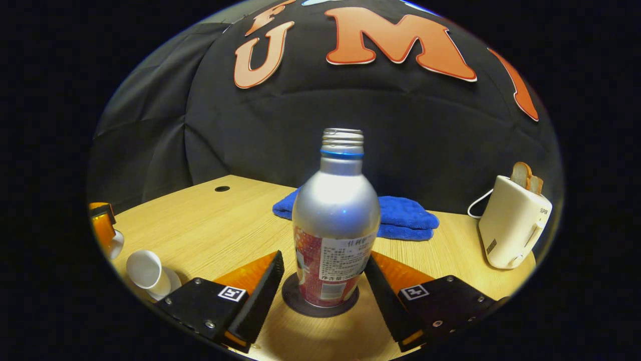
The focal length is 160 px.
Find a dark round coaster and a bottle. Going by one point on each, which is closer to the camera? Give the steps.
Dark round coaster: at (299, 305), depth ≈ 12.8 cm
Bottle: at (337, 207), depth ≈ 8.6 cm
Depths: 8.6 < 12.8
Closer: bottle
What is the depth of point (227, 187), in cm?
52.8
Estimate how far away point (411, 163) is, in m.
0.336
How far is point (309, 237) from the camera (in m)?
0.092
